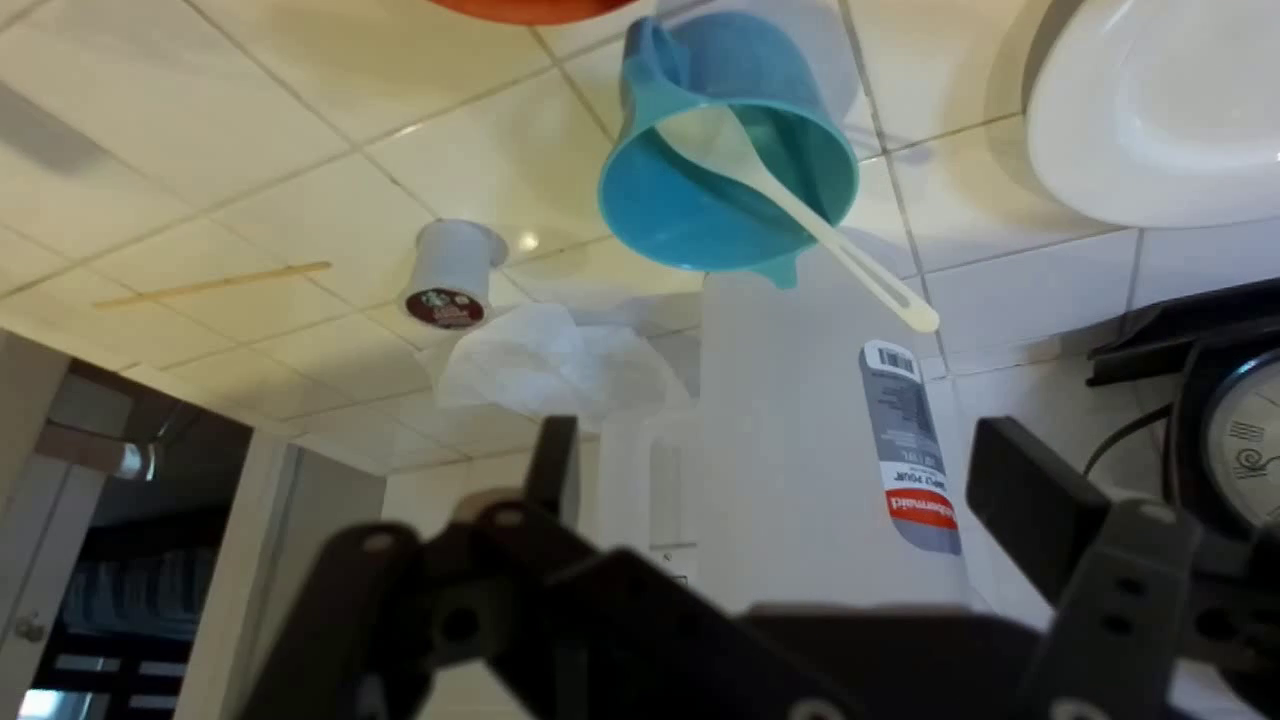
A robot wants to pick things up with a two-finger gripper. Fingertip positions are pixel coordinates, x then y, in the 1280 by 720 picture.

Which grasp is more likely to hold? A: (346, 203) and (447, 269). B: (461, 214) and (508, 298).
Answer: B

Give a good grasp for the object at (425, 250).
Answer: [[386, 250], [515, 274]]

